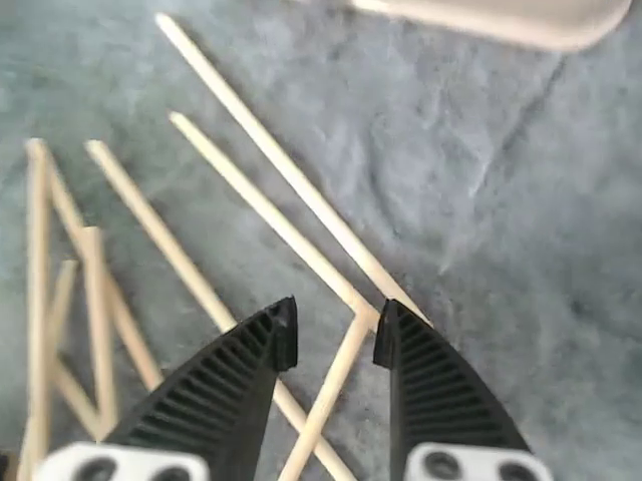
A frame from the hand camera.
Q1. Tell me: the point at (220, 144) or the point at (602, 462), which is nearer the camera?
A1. point at (602, 462)

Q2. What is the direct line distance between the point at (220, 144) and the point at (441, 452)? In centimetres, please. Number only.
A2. 13.2

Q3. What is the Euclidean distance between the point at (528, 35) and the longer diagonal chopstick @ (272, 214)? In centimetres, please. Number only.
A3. 10.1

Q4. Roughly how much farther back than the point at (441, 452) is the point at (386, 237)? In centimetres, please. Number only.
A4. 8.0

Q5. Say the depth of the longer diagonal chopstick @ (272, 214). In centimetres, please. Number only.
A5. 16.2

